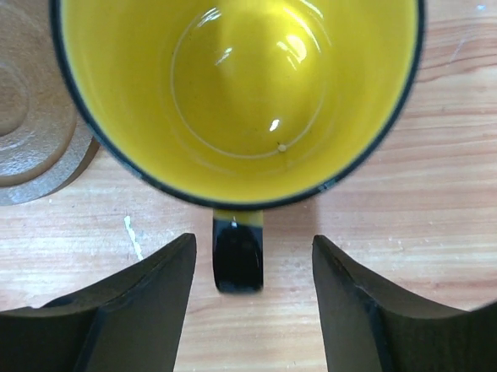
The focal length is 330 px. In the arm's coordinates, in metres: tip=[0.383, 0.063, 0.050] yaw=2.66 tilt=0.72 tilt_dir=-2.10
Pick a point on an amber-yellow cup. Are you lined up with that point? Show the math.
Amber-yellow cup: at (242, 105)
Spot straight below the gripper: (252, 243)
Error right in the image: about -0.005 m
Error up in the image: about 0.063 m
Image right, in the arm's axes = (cos(yaw), sin(yaw)) = (cos(2.66), sin(2.66)) = (-0.886, 0.463)
Image up, in the arm's axes = (-sin(yaw), cos(yaw)) = (-0.463, -0.886)
Move = error right * image right + error up * image up = -0.005 * (-0.886, 0.463) + 0.063 * (-0.463, -0.886) = (-0.025, -0.058) m
Target = tip + move = (0.383, 0.063) + (-0.025, -0.058) = (0.358, 0.005) m
Distance to move = sqrt((-0.025)^2 + (-0.058)^2) = 0.063 m
Lined up (within 0.02 m)? 0.063 >= 0.02, so no
